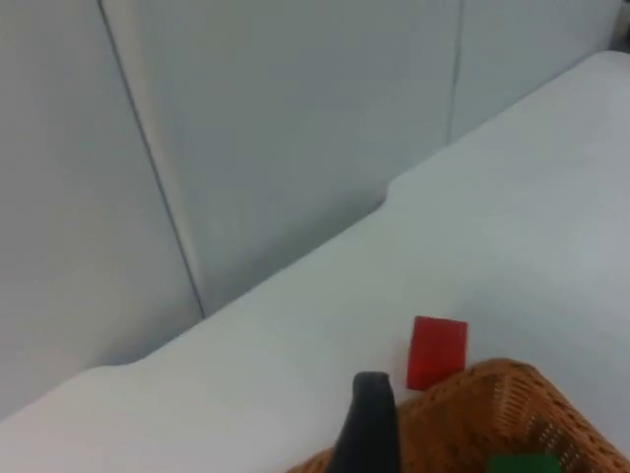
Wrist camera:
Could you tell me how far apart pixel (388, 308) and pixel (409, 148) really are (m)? 0.242 meters.
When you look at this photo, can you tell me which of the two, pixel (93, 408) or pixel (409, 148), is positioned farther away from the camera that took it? Pixel (409, 148).
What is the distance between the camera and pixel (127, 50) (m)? 0.457 meters.
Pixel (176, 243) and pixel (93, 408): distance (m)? 0.173 meters.
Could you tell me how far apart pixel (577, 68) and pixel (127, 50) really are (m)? 0.739 meters.
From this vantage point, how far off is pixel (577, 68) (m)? 0.942 meters.
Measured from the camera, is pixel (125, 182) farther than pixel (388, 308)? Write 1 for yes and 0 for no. 0
